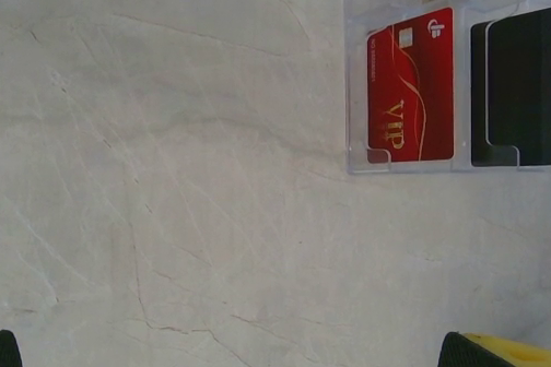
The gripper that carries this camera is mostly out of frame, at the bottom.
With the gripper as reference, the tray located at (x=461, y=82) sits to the right.
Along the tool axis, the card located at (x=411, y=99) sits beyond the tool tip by 0.186 m.
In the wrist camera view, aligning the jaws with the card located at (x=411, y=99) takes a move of 0.111 m right and 0.011 m up.
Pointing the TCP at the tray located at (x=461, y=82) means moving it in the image up.
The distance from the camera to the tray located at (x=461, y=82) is 0.245 m.
